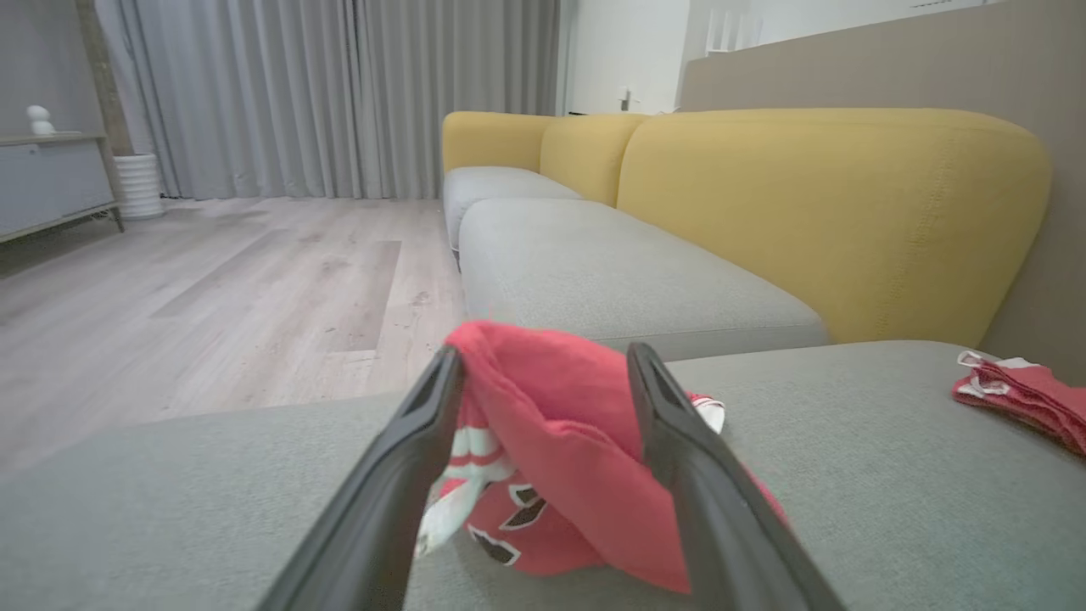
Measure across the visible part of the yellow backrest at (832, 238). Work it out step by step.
Real size: about 43.6 cm
Endpoints: (830, 332), (836, 108)
Size in pixels = sqrt((836 - 830)^2 + (332 - 108)^2) = 224 px
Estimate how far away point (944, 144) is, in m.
0.59
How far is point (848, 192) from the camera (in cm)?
71.2
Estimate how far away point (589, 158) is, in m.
1.84
